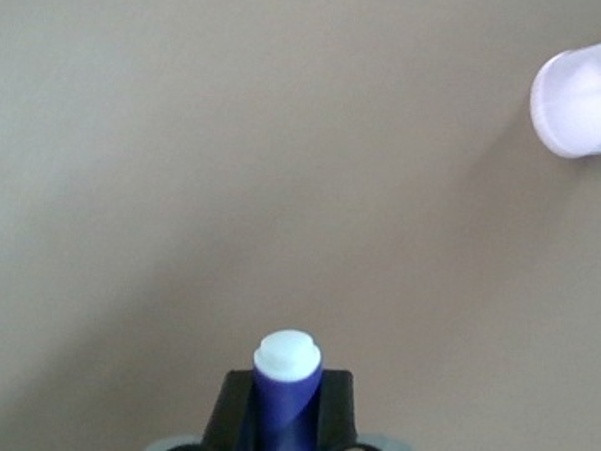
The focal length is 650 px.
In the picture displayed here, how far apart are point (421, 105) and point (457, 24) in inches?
2.69

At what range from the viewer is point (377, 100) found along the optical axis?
1.428 feet

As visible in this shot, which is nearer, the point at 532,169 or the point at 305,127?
the point at 305,127

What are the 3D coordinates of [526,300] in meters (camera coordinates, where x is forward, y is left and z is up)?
(0.488, -0.169, -0.055)

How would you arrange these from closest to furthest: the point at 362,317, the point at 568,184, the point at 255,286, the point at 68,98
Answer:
the point at 68,98
the point at 255,286
the point at 362,317
the point at 568,184

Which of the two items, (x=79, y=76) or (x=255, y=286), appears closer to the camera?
(x=79, y=76)

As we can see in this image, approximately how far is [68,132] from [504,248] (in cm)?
30.9

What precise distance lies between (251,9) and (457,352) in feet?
0.896

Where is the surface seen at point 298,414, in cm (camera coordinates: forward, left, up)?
(15.0, 0.0, -4.2)

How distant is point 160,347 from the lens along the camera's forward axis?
0.388 metres

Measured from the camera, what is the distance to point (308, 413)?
0.151m

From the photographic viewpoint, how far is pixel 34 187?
358 mm

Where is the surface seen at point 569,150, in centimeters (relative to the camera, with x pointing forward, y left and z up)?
(48.6, -20.5, 5.7)

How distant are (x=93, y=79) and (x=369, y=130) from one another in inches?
6.98

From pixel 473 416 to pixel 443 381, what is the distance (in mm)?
38

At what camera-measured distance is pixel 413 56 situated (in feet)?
1.457

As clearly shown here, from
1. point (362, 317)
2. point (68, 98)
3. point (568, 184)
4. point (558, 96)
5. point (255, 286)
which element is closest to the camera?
point (68, 98)

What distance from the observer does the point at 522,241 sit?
0.485m

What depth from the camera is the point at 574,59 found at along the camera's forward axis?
0.465 m

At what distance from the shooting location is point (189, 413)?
395 millimetres

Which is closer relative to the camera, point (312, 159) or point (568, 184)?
point (312, 159)

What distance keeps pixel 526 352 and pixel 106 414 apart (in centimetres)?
29.7

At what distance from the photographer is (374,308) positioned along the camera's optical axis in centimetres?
43.9
